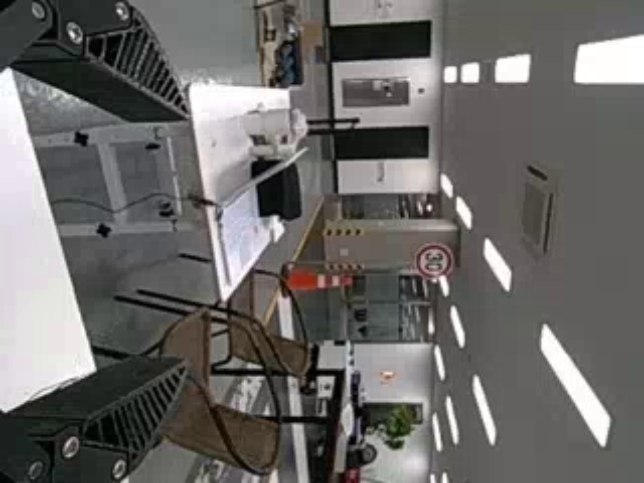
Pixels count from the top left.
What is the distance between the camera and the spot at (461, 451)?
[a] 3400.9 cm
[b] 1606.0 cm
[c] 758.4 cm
c
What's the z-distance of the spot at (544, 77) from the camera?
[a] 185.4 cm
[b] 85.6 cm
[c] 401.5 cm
c
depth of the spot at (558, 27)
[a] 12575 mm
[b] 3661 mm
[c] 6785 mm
b
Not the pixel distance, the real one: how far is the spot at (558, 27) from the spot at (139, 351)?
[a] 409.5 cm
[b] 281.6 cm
a
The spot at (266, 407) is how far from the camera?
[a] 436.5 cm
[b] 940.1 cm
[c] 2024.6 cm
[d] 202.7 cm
a
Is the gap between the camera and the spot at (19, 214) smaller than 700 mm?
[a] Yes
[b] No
a
